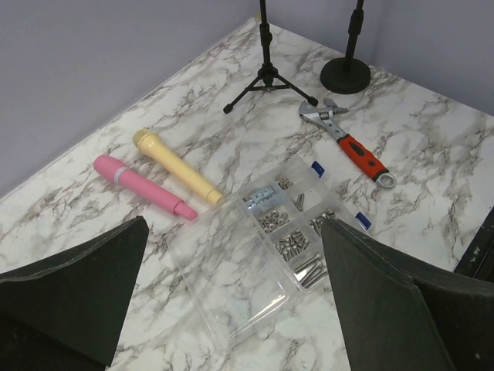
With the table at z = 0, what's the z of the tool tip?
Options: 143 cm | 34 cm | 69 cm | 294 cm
34 cm
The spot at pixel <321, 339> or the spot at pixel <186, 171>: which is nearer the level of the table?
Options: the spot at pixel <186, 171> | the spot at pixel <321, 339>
the spot at pixel <321, 339>
